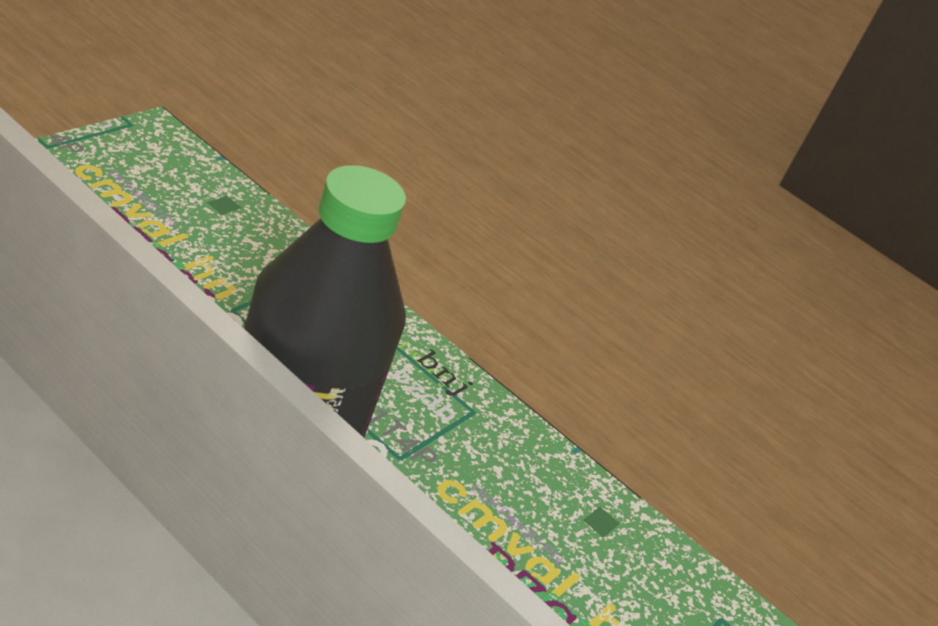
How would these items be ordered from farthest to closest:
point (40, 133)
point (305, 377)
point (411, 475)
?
point (40, 133) → point (411, 475) → point (305, 377)

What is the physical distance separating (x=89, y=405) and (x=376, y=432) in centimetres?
14.6

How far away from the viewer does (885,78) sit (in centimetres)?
265.6

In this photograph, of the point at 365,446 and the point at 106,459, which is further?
the point at 106,459

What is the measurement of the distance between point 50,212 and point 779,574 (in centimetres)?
159.4

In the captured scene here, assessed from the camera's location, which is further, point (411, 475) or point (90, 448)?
point (411, 475)

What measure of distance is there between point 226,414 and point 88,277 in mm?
89

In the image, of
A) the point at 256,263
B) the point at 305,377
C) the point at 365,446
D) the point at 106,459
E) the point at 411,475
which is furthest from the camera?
the point at 256,263

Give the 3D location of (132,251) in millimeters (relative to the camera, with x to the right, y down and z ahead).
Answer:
(-132, -24, 472)

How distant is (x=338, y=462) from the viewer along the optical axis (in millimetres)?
430

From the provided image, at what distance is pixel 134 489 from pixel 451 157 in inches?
80.69

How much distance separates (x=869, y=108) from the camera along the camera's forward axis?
2700mm

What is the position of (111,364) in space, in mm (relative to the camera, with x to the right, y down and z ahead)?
(-151, 22, 507)

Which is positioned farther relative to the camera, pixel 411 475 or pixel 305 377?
pixel 411 475

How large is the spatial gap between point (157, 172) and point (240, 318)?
132 mm

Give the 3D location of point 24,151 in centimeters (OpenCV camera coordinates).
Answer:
(-18.4, -6.7, 50.0)

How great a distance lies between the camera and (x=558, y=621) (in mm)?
397

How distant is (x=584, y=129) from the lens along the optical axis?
281.5 cm

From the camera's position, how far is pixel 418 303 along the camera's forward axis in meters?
2.120

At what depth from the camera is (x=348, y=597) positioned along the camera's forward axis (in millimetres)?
453

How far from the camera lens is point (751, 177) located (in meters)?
2.890

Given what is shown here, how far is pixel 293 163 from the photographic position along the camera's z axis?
233.5 cm
